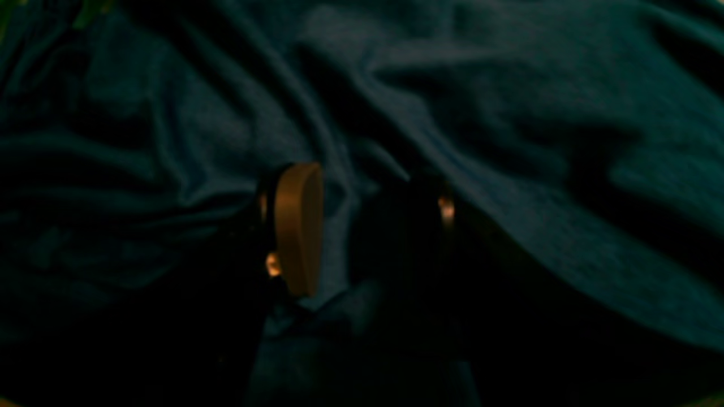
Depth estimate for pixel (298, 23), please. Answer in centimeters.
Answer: 14
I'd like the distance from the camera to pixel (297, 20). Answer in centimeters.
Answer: 15
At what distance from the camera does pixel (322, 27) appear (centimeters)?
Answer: 14
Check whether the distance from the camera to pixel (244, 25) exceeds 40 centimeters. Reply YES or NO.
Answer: NO
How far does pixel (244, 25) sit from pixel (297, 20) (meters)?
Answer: 0.03
